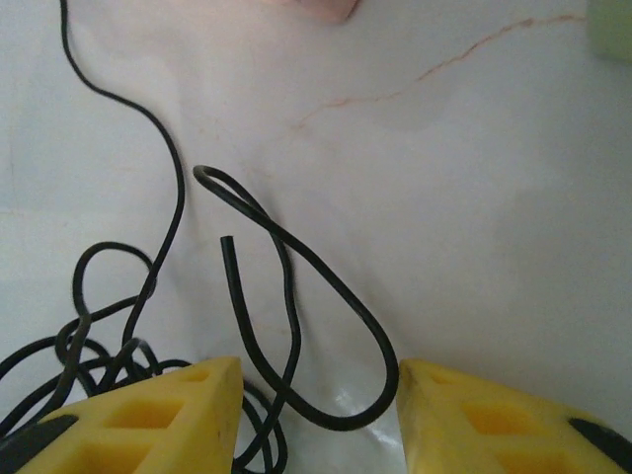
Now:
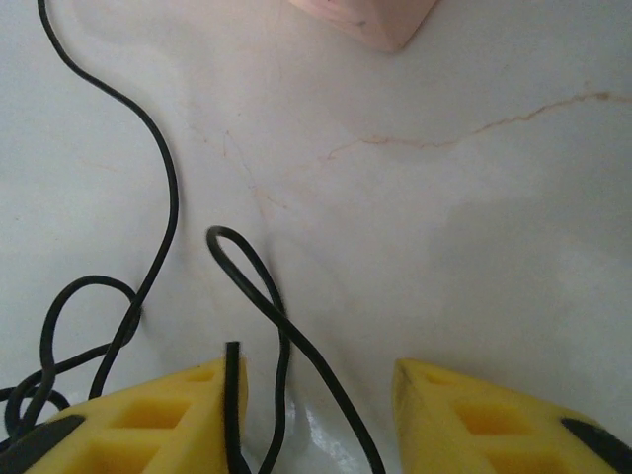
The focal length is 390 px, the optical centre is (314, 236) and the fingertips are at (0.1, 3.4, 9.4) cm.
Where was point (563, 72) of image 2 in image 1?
[489, 9]
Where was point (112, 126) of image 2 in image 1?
[129, 133]
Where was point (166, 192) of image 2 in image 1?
[174, 180]
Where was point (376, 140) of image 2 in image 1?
[337, 103]
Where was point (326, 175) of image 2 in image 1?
[300, 142]
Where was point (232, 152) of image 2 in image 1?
[223, 136]
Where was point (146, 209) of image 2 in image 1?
[160, 199]
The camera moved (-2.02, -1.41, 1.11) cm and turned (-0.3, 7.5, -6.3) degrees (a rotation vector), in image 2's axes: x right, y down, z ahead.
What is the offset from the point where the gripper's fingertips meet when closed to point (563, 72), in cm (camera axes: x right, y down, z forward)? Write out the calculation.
Same point in image 1: (489, 9)
Lens distortion: small
Without the rotation = (489, 9) rotated by (0.3, -7.5, 6.3) degrees = (454, 35)
Disparity in x = 454 - 563 = -109 px
Pixels from centre = 454 - 314 = 140 px
Depth = (focal length * move right - pixels from centre * move ahead) / disparity = (390 * (-2.02) - 140 * 1.11) / (-109) = (-787.8 - 155.4) / (-109) = -943.2 / (-109) = 8.7 cm
Right of the camera = (x - centre x) * depth / focal length = (563 - 314) * 8.7 / 390 = 5.6 cm
Down from the camera = (y - centre y) * depth / focal length = (72 - 236) * 8.7 / 390 = -3.7 cm
From the fingertips = (right, down, depth) - fingertips = (5.6, -3.7, 8.7) - (0.1, 3.4, 9.4) = (5.5, -7.1, -0.7) cm
Is that point where the fingertips would close? no
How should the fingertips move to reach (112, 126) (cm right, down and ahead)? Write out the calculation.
Same point in image 1: (129, 133)
Lens distortion: small
Without the rotation = (129, 133) rotated by (0.3, -7.5, 6.3) degrees = (76, 99)
Disparity in x = 76 - 112 = -36 px
Pixels from centre = 76 - 314 = -238 px
Depth = (focal length * move right - pixels from centre * move ahead) / disparity = (390 * (-2.02) - (-238) * 1.11) / (-36) = (-787.8 - (-264.18)) / (-36) = -523.62 / (-36) = 14.5 cm
Right of the camera ≈ -7.6 cm
Down from the camera ≈ -4.2 cm
From the fingertips = (right, down, depth) - fingertips = (-7.6, -4.2, 14.5) - (0.1, 3.4, 9.4) = (-7.7, -7.6, 5.1) cm
Is that point where the fingertips would close? no
